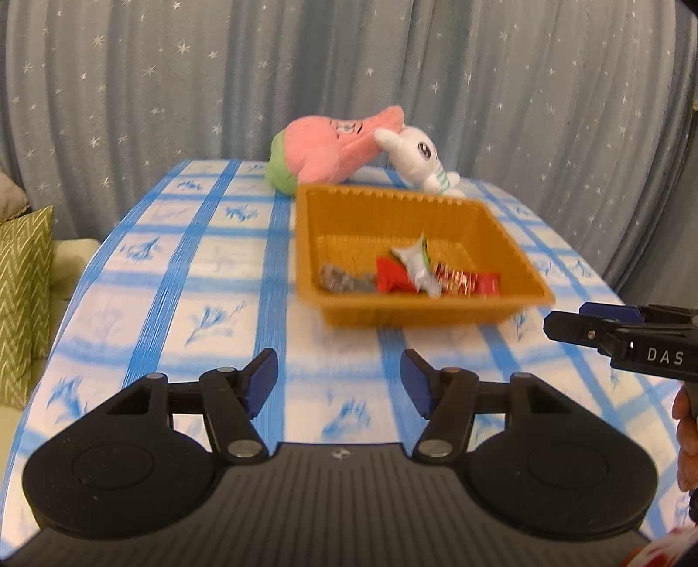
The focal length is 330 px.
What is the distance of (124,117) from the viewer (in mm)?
583

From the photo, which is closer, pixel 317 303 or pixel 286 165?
pixel 317 303

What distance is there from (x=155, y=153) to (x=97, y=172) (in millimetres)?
176

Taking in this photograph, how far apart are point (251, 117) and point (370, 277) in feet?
1.699

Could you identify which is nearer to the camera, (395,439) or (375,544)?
(375,544)

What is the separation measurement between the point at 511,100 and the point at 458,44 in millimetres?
233

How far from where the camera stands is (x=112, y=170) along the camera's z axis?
64.5cm

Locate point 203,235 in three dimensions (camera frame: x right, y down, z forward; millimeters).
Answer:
(-183, -55, 404)

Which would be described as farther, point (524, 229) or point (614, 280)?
point (614, 280)

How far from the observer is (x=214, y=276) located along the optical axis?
346 millimetres

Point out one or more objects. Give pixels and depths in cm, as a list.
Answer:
- checked tablecloth (196, 270): 34.8 cm

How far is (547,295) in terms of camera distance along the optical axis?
0.973ft

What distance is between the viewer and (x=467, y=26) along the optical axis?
52.0 centimetres

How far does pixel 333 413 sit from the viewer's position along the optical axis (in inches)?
9.39

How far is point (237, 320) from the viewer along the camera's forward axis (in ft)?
0.987

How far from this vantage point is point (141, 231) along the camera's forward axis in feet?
1.287

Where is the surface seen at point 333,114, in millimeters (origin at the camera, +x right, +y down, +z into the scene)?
(-17, -377, 692)

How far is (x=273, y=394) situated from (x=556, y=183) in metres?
1.077
